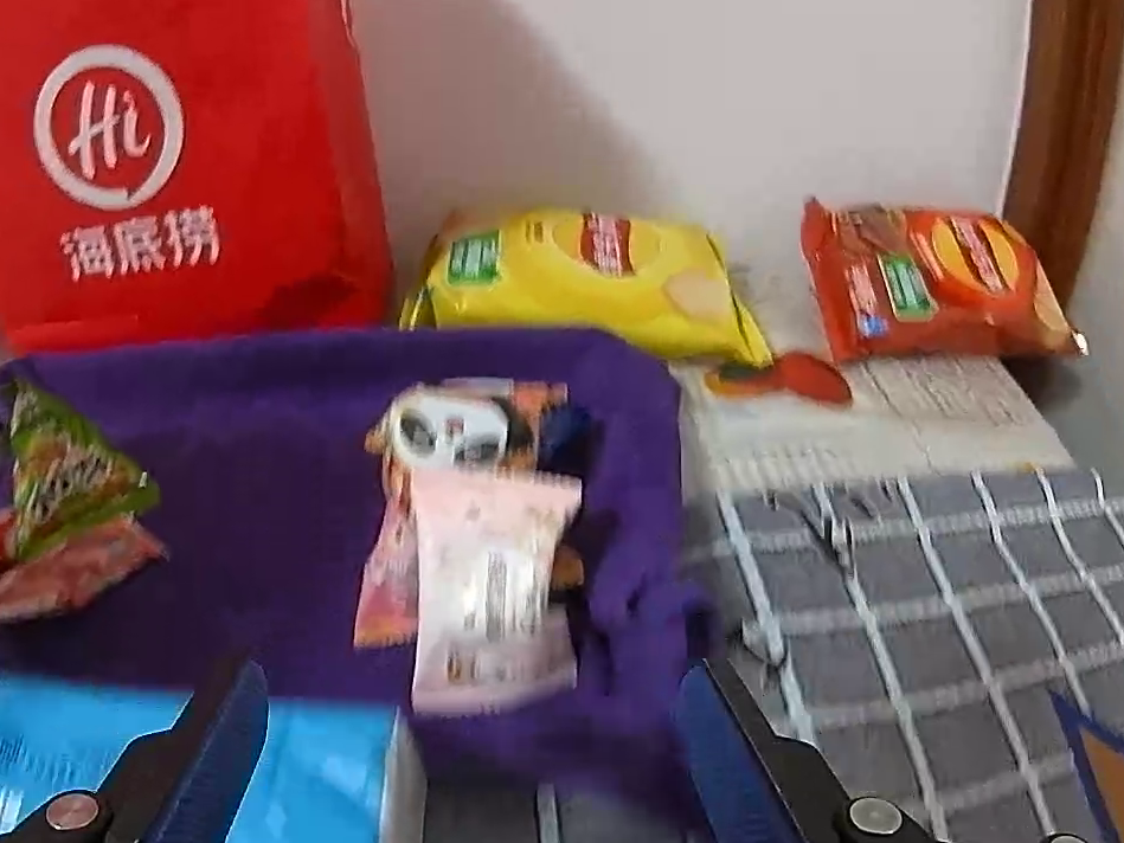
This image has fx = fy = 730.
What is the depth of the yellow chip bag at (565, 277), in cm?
38.7
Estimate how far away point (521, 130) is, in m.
0.416
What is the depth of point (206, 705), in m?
0.095
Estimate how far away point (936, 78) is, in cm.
37.0
